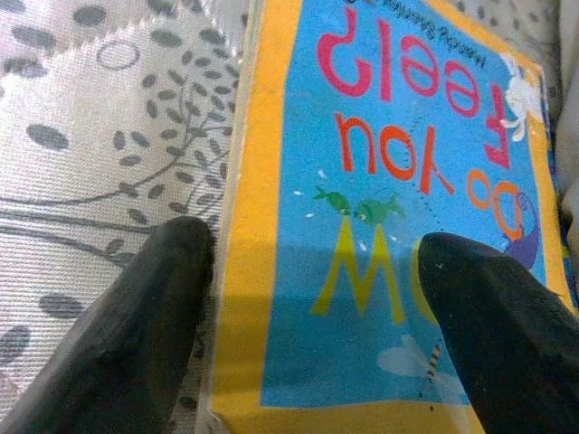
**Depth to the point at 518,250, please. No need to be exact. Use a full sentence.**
The camera is separated from the point at 518,250 by 0.15 m.

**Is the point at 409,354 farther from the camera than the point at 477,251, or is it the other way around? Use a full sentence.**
Comparing the point at 409,354 with the point at 477,251, the object at greater depth is the point at 409,354.

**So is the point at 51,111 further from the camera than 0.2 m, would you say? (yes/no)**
no

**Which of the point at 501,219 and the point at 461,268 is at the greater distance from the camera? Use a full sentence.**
Of the two, the point at 501,219 and the point at 461,268, the farther is the point at 501,219.

